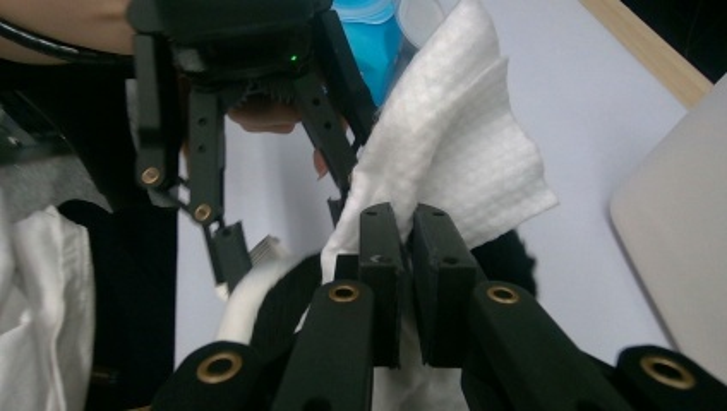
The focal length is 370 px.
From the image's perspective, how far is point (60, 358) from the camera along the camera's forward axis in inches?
10.91

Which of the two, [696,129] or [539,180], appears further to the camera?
[696,129]

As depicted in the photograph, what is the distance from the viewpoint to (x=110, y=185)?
50.0 centimetres

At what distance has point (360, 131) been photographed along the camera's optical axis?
159 mm

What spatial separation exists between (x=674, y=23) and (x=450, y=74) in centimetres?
177.6

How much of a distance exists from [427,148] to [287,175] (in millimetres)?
236

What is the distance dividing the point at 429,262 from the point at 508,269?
8.97 inches

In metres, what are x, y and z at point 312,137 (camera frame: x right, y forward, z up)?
(-0.022, 0.158, 0.029)

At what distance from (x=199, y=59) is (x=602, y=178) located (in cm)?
33.8

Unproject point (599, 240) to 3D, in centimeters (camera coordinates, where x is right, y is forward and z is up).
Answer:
(18.8, 29.7, -2.8)

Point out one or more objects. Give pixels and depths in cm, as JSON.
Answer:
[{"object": "wipe", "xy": [455, 146], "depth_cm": 12.4}]

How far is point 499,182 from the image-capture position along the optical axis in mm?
126

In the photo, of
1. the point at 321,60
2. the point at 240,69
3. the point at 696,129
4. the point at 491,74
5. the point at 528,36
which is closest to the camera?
the point at 491,74

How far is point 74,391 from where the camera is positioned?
0.911 ft

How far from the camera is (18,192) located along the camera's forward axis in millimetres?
1144

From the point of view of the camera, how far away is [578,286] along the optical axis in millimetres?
275

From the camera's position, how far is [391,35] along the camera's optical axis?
1.107ft

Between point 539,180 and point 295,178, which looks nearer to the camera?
point 539,180
